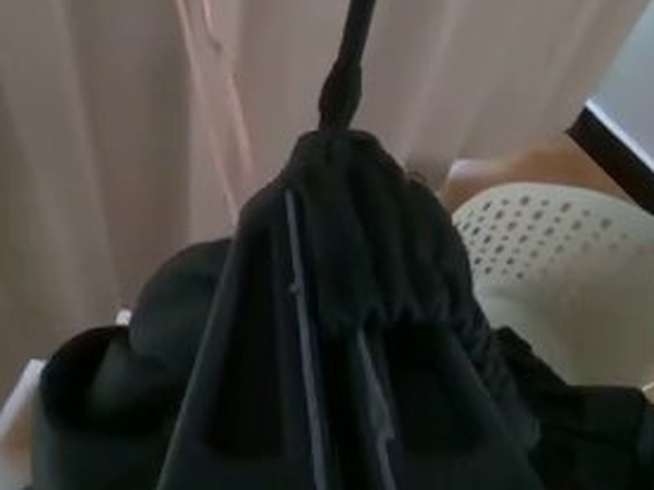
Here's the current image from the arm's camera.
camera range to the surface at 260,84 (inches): 42.8
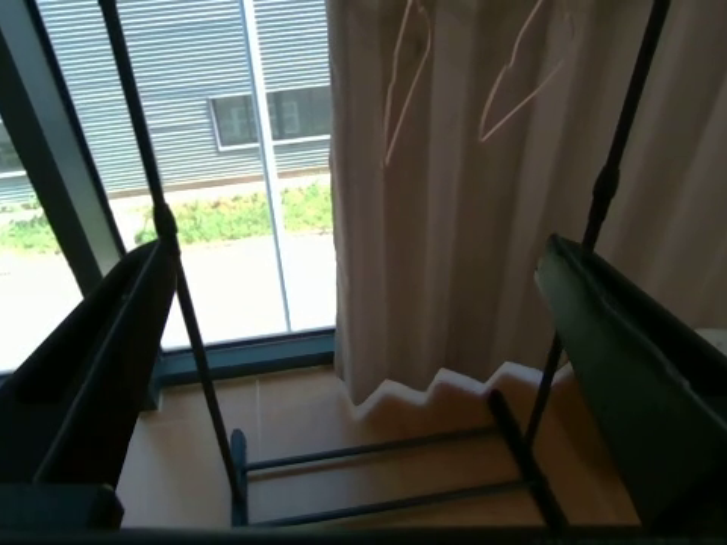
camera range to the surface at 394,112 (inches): 38.9
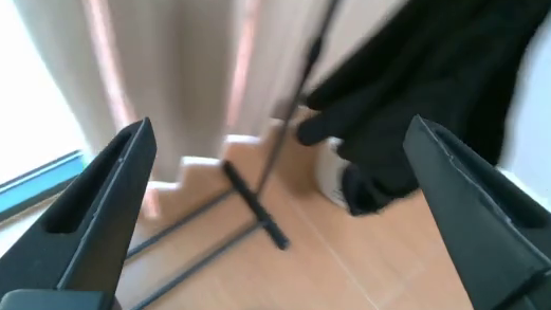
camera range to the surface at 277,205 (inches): 54.5
